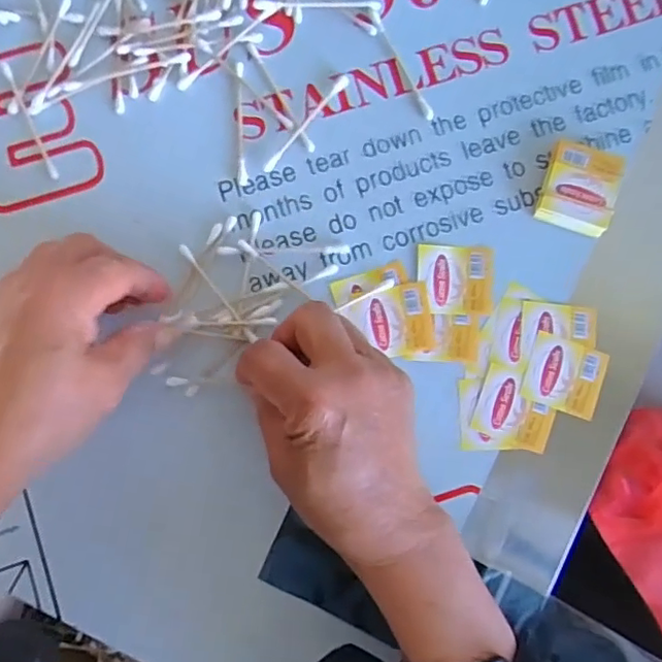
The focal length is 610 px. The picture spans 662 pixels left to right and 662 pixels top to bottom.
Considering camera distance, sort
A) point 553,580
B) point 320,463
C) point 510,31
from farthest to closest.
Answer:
point 510,31
point 553,580
point 320,463

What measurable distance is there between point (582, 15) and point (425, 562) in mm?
326

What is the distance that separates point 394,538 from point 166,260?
190mm

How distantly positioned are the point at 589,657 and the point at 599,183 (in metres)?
0.253

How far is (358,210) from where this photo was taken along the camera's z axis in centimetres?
35.1

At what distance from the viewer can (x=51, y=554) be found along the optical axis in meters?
0.327

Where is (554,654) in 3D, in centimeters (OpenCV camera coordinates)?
(11.3, 16.4, 31.0)

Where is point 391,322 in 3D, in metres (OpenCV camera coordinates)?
(0.034, -0.005, 0.343)

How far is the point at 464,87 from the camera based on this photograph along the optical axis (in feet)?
1.180

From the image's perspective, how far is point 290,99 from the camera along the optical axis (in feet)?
1.163

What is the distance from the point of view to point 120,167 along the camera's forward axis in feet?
1.137

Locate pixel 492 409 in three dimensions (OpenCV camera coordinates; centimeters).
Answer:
(9.0, 4.4, 34.0)

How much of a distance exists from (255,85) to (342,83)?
0.051 meters

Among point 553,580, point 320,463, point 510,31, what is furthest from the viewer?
point 510,31

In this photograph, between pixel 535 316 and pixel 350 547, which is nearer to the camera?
pixel 350 547

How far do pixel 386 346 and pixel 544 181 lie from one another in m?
0.132

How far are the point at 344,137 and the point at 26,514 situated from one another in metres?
0.273

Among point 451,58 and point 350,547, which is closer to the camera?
point 350,547

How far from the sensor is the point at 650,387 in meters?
1.470

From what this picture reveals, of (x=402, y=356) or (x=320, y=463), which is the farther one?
(x=402, y=356)

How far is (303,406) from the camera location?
0.265 meters

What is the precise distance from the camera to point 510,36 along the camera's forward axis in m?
0.363

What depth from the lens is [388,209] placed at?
0.351 m
